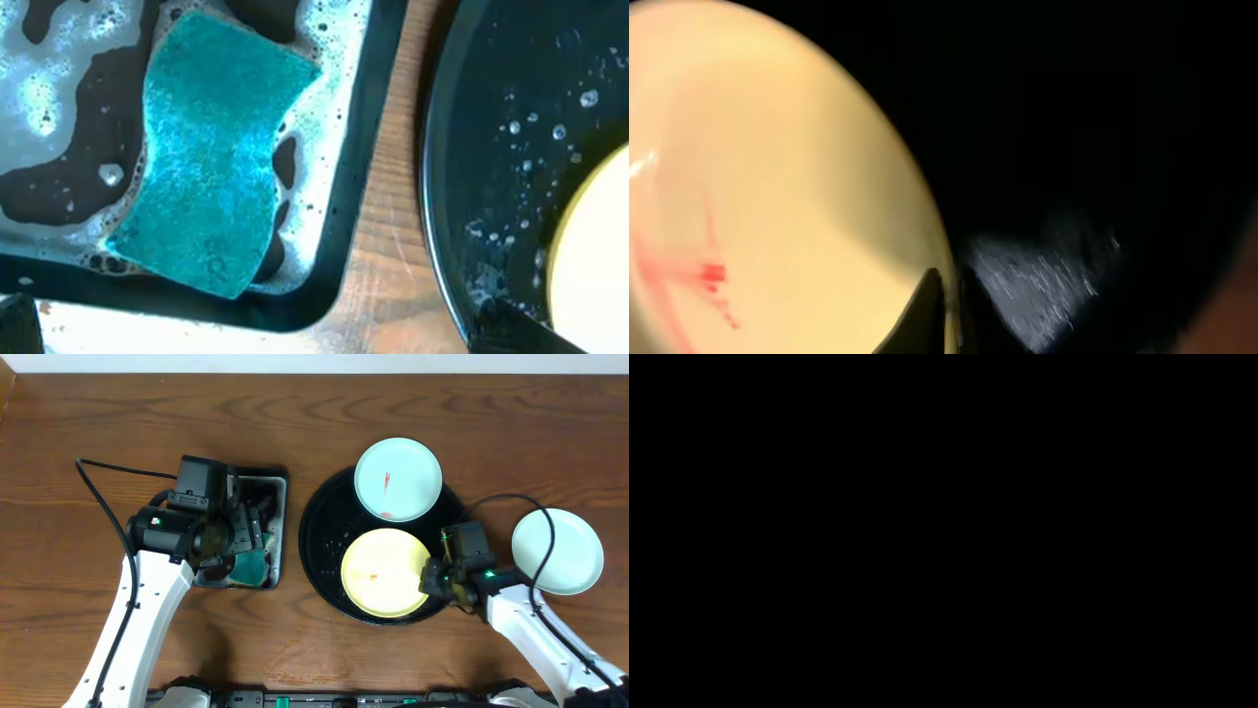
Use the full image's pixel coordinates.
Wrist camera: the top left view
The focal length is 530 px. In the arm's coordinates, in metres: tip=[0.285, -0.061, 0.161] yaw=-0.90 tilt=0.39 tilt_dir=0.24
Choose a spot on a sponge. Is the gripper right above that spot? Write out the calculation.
Sponge: at (217, 154)
Spot straight below the gripper: (202, 181)
Gap right in the picture ≈ 0.007 m
Gap up in the picture ≈ 0.012 m
Picture right, in the arm's axes = (cos(yaw), sin(yaw)) = (cos(-0.90), sin(-0.90)) = (0.622, -0.783)
Picture up, in the arm's axes = (-sin(yaw), cos(yaw)) = (0.783, 0.622)
Move = gap right * picture right + gap up * picture up = 0.007 * (0.622, -0.783) + 0.012 * (0.783, 0.622) = (0.014, 0.002) m
New position = tip + move = (0.285, -0.061) + (0.014, 0.002) = (0.299, -0.059) m
Distance to move = sqrt(0.014^2 + 0.002^2) = 0.014 m
Lined up (within 0.02 m)? 0.014 < 0.02, so yes
